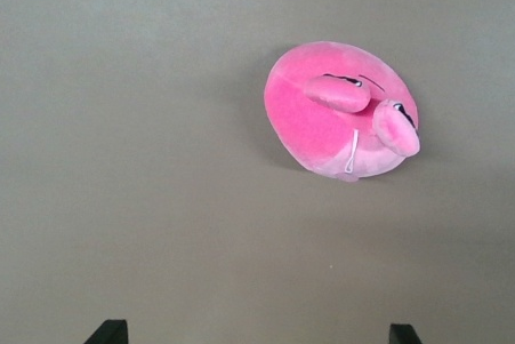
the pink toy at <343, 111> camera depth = 437 mm
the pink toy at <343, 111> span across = 151 mm
